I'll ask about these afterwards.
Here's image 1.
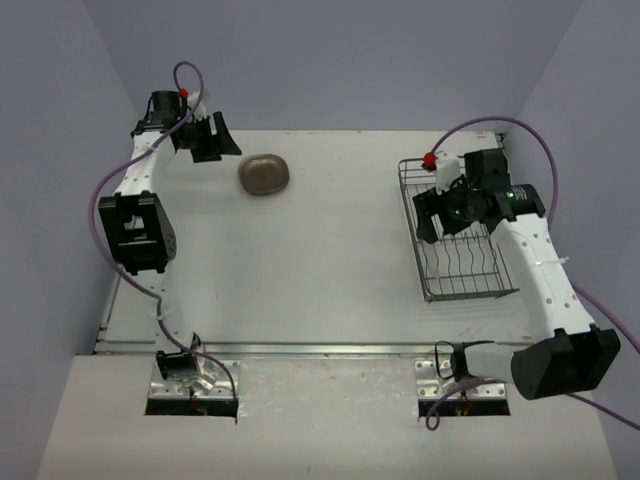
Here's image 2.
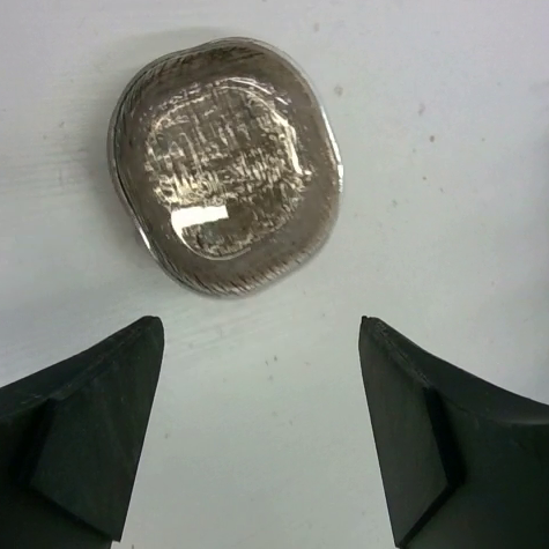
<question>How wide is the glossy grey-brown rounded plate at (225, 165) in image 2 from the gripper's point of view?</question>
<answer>142 mm</answer>
